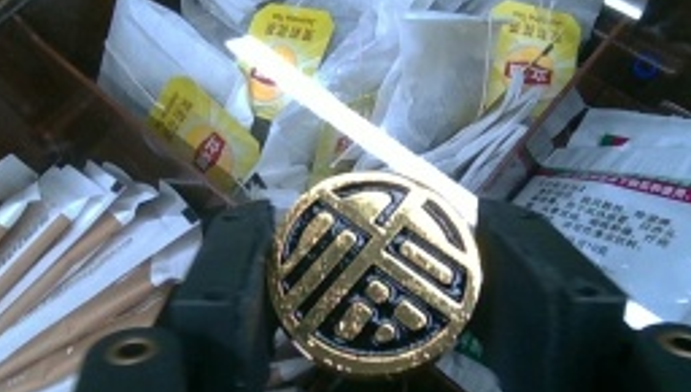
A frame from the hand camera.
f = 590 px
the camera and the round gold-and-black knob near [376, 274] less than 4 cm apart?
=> No.
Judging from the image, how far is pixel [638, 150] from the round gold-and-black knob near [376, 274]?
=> 10.5 cm.
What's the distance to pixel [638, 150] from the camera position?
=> 15.7 cm.
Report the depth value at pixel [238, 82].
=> 15.4 cm.
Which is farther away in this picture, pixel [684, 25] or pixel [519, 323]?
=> Pixel [684, 25].
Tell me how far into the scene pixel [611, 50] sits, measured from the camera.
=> 17.5 cm.
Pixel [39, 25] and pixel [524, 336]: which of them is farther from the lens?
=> Pixel [39, 25].
